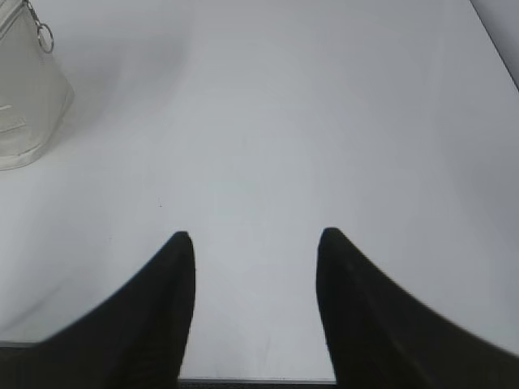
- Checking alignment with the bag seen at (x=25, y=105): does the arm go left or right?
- Left
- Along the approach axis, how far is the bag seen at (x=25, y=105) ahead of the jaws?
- Approximately 295mm
